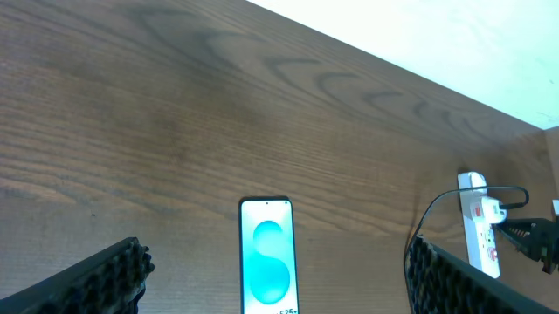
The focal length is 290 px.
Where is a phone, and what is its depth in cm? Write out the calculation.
Pixel: (266, 235)
Edges: (240, 256), (295, 254)
Apparent size = √((295 − 240)² + (256 − 254)²) = 55 px
True size ≈ 7.4 cm
Depth = focal length × true size / apparent size = 290 × 7.4 / 55 = 39.0 cm
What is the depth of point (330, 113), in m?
0.479
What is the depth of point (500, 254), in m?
0.593
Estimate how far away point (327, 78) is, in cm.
49.5
